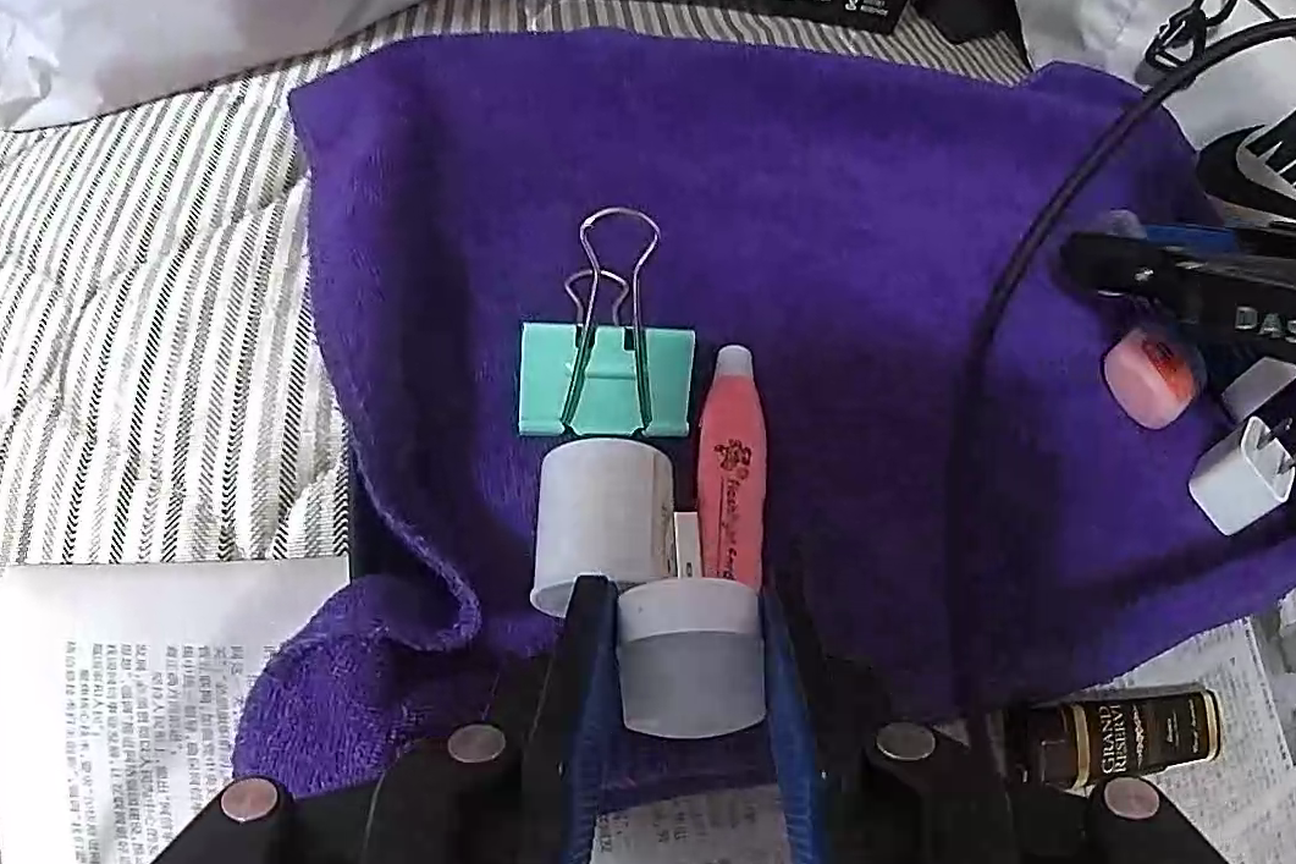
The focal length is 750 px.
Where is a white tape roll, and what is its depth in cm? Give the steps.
Location: (602, 523)
Endpoints: (535, 525), (674, 530)
Size in pixels = sqrt((674 - 535)^2 + (530 - 525)^2) = 139 px
True size ≈ 2.8 cm
Depth = focal length * true size / size in pixels = 750 * 2.8 / 139 = 15.1 cm
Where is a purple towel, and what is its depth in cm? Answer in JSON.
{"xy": [819, 172], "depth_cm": 25.3}
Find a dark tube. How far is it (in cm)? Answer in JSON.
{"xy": [1118, 741], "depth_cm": 15.8}
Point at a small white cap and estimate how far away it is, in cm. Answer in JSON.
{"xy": [691, 658], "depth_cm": 10.8}
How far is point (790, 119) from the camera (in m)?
0.247
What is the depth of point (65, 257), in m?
0.180
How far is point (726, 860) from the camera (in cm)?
14.1
